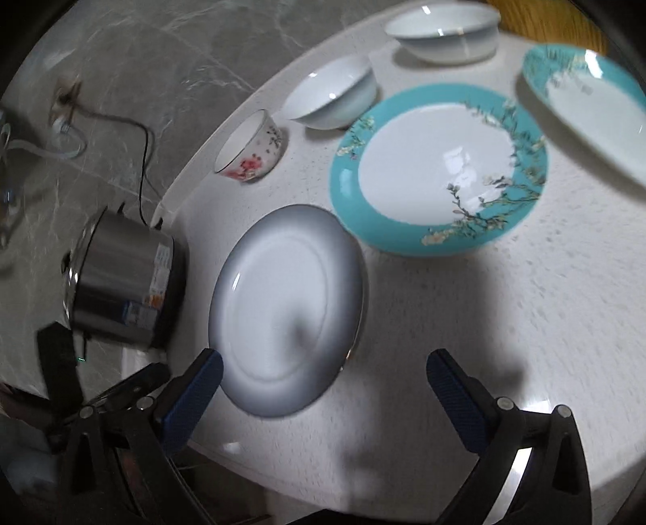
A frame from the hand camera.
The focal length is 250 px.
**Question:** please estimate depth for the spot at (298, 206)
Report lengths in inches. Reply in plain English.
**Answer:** From the lens, the spot at (298, 206) is about 10 in away.

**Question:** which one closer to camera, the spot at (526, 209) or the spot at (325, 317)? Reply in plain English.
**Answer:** Of the spot at (325, 317) and the spot at (526, 209), the one nearer the lens is the spot at (526, 209).

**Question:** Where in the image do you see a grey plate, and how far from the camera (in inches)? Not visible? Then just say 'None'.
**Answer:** (286, 306), 9 in

